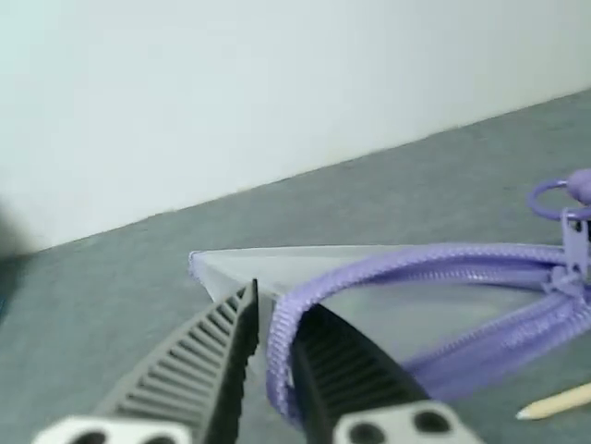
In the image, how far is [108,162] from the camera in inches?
19.70

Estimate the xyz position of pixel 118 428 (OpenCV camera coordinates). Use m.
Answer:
(-0.030, 0.035, 0.071)

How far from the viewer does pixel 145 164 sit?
1.685ft

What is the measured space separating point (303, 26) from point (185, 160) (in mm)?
211

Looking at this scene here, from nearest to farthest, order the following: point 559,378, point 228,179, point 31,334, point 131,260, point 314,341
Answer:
point 314,341, point 559,378, point 31,334, point 131,260, point 228,179

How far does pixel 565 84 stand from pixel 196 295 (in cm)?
56.9

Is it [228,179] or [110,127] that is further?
[228,179]

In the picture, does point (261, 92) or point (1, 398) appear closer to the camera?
point (1, 398)

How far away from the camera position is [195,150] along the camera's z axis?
519 millimetres

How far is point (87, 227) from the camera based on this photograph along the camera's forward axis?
543 mm

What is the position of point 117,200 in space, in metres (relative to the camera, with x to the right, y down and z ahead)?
(-0.225, -0.028, 0.533)

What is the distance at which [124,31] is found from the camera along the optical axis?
423mm

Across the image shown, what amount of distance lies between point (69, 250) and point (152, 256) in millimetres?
127

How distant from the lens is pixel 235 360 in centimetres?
9.9

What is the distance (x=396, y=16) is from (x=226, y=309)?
18.34 inches

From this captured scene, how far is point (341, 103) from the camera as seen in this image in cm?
52.6

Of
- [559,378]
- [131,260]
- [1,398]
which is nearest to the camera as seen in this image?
[559,378]

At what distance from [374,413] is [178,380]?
0.133 ft

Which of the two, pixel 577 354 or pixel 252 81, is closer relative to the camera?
pixel 577 354

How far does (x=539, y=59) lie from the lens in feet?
1.81

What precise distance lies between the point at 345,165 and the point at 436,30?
195 millimetres

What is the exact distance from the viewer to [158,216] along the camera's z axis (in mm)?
567

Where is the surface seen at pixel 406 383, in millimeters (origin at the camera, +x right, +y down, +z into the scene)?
(23, 32, 84)
